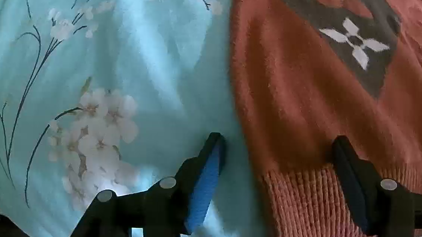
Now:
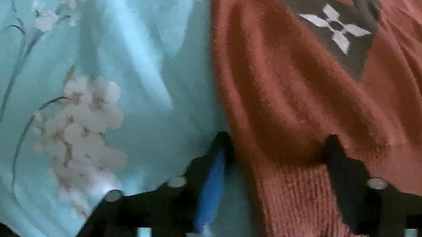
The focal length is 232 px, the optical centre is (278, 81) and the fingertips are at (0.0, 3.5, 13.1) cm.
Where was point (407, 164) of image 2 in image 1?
out of view
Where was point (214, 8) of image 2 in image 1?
[233, 22]
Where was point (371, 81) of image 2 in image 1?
[389, 97]
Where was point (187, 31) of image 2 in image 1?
[205, 46]
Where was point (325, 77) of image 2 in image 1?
[343, 95]
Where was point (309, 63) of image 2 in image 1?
[328, 80]
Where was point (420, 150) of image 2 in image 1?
out of view
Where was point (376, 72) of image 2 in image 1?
[395, 88]
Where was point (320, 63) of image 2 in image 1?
[339, 80]
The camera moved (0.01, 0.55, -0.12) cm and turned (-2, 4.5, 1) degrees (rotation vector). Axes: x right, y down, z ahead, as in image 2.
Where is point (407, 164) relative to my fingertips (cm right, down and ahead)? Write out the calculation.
In image 1: out of view, so can't triangulate
Depth by eye ≈ 15.6 cm
Right of the camera ≈ 10.3 cm
Down from the camera ≈ 6.6 cm
Offset = (right, down, depth) - fingertips = (10.3, 6.6, 15.6) - (0.0, 3.5, 13.1) = (10.3, 3.1, 2.5) cm
Is that point where the fingertips would close? no
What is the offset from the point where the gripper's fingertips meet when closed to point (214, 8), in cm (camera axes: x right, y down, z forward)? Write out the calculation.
In image 1: (233, 22)
Lens distortion: small
Corrected for the turn = (233, 22) rotated by (2, -4.5, -1) degrees = (212, 13)
Parallax in y = 13 - 8 = 5 px, too small to triangulate
Depth by eye ≈ 15.8 cm
Right of the camera ≈ -4.7 cm
Down from the camera ≈ -5.3 cm
Offset = (right, down, depth) - fingertips = (-4.7, -5.3, 15.8) - (0.0, 3.5, 13.1) = (-4.7, -8.8, 2.7) cm
Is that point where the fingertips would close? no
